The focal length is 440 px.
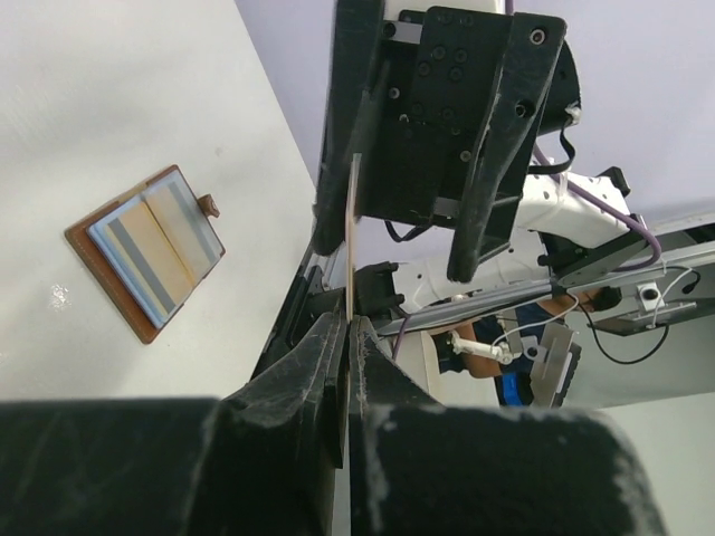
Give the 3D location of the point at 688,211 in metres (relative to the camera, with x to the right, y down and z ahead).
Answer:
(0.645, -0.120, 0.854)

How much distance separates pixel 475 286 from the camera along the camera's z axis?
0.565 metres

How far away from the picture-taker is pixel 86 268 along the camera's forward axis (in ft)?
1.014

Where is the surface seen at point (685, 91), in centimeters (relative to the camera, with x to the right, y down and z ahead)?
(54.5, -30.6, 72.9)

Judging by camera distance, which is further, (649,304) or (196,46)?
(649,304)

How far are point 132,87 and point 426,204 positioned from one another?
13.12 inches

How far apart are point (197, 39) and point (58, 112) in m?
0.281

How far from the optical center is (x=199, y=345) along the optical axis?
0.404 metres

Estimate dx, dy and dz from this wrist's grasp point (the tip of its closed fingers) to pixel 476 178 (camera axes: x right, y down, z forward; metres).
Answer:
(0.048, -0.052, 0.018)

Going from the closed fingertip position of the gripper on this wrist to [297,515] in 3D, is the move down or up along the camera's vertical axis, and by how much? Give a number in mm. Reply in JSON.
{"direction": "down", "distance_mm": 21}

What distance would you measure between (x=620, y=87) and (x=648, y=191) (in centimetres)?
22.1

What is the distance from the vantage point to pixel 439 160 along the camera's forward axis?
0.216 m

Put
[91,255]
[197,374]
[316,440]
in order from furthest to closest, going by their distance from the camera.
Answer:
[197,374] > [91,255] > [316,440]

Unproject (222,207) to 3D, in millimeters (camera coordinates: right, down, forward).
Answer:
(-161, -75, 504)

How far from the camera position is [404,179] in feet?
0.729

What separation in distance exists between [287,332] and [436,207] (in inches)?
15.08

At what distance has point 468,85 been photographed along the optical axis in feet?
0.661

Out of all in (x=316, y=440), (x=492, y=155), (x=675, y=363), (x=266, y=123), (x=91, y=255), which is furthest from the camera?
(x=675, y=363)

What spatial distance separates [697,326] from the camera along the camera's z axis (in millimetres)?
2687

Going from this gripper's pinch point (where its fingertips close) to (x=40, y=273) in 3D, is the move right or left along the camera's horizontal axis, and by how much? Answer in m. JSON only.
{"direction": "left", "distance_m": 0.200}

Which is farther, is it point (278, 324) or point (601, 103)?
point (601, 103)

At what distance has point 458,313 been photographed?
3.001 feet

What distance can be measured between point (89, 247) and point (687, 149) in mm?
942

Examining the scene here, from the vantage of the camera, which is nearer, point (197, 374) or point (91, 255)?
point (91, 255)

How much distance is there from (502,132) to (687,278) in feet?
2.929

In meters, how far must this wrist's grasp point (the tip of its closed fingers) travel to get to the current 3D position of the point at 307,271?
0.550

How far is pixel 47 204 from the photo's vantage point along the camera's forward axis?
0.955 feet
